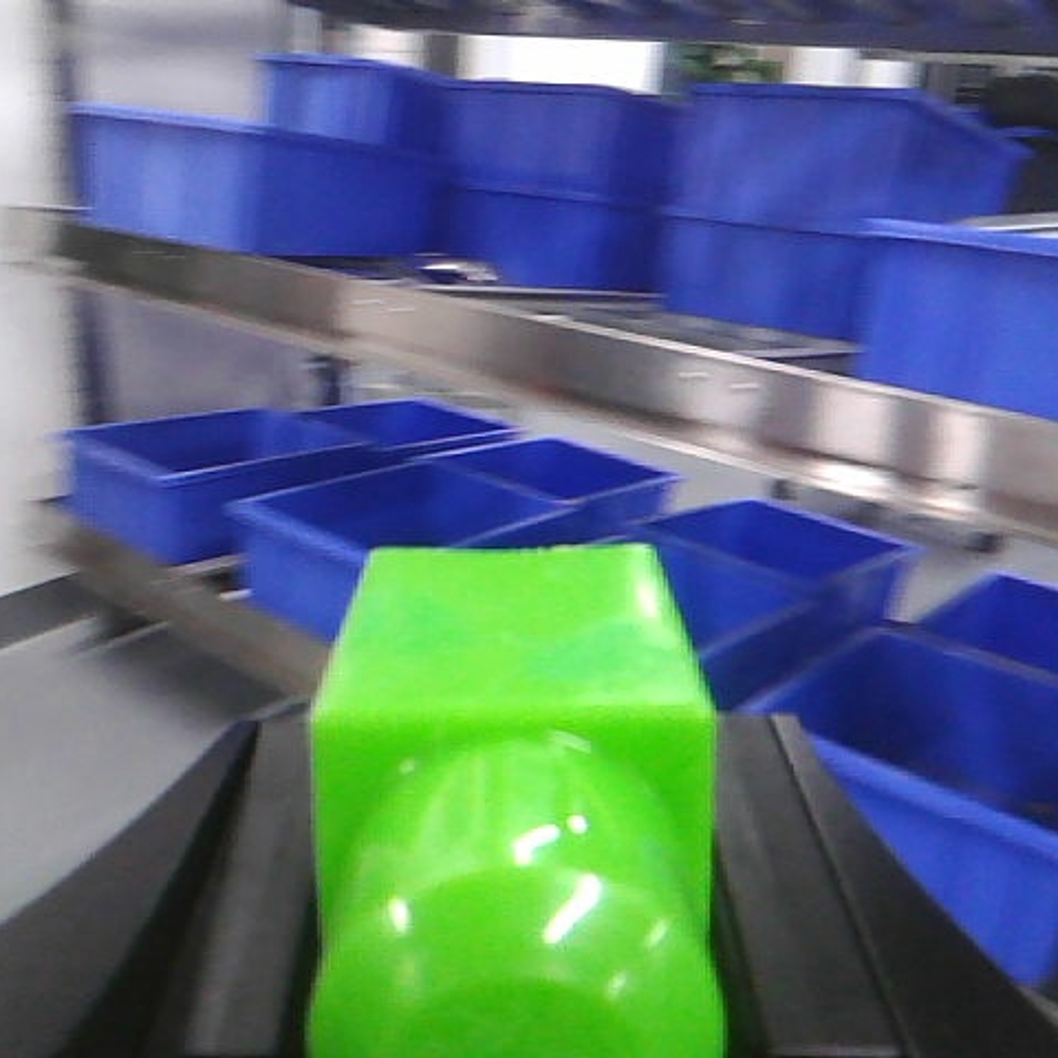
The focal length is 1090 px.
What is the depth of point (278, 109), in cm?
208.0
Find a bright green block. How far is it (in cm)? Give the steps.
Position in the image: (516, 721)
Edge pixels: (316, 801), (713, 801)
Apparent size = 713 − 316 = 397 px
Physical size ≈ 3.2 cm
Distance from the camera = focal length × physical size / apparent size = 1090 × 3.2 / 397 = 8.8 cm
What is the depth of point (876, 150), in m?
1.480
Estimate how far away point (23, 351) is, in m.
2.082
